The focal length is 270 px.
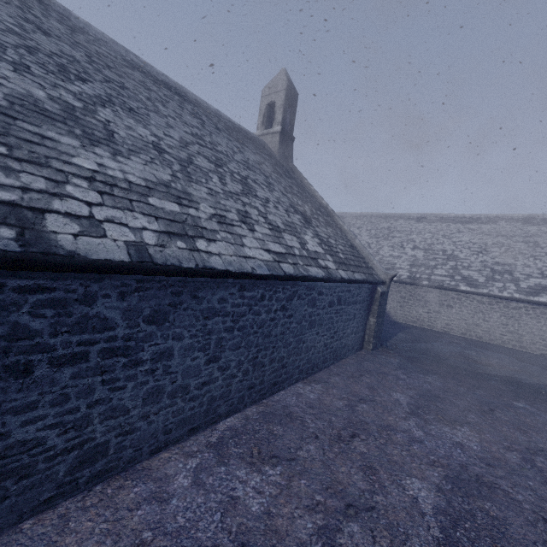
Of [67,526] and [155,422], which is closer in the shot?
[67,526]

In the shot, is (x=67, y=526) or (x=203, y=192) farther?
(x=203, y=192)

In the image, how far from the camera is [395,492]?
4031mm

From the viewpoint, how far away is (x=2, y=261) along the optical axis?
7.82ft

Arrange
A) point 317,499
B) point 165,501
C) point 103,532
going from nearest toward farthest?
point 103,532 < point 165,501 < point 317,499

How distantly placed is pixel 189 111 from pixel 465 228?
72.4ft

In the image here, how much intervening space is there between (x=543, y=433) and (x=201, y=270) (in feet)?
28.2

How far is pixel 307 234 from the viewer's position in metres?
8.66

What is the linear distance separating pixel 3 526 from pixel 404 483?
5050 millimetres

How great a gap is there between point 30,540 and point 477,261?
75.3ft

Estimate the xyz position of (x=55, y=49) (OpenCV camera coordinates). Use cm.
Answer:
(-438, -448, 548)

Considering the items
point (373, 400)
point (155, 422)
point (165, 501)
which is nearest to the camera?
point (165, 501)

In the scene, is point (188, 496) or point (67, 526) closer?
point (67, 526)

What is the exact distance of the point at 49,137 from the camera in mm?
3711

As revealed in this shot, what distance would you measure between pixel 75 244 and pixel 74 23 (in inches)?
338

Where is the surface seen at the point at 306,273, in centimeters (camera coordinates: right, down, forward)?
(79, -1, 655)

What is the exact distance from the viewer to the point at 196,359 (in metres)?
4.46

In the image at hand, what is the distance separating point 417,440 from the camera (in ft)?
17.8

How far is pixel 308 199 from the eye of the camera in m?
12.0

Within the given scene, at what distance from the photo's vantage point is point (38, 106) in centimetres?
396

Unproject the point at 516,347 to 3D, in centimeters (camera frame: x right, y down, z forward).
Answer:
(1388, 422, 1562)

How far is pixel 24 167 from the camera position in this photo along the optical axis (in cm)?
312

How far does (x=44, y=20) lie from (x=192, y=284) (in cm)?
747
